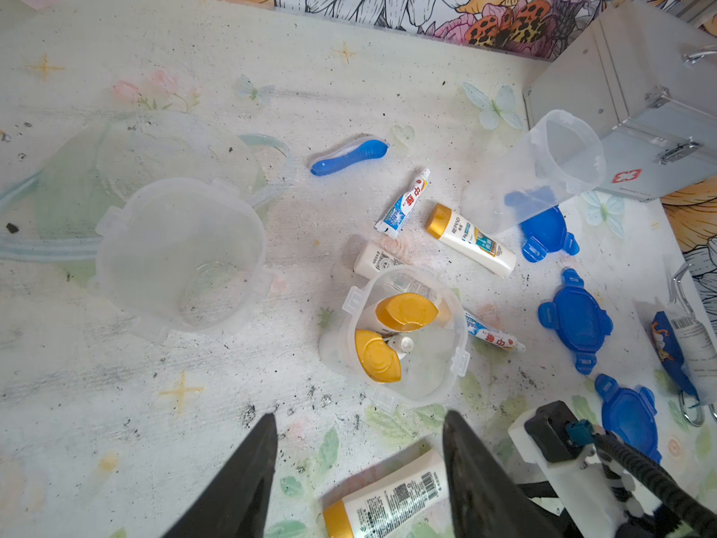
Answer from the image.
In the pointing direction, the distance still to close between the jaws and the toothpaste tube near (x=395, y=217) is 275 mm.
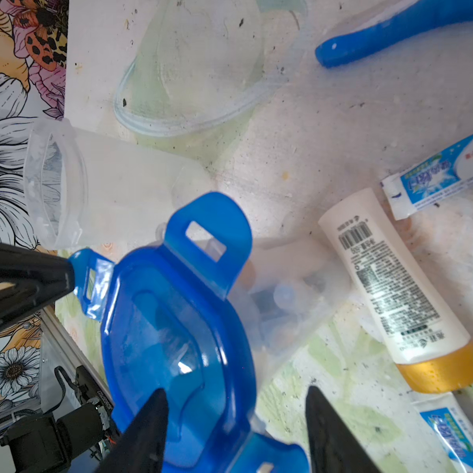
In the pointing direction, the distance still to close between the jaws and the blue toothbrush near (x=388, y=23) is 138 mm.
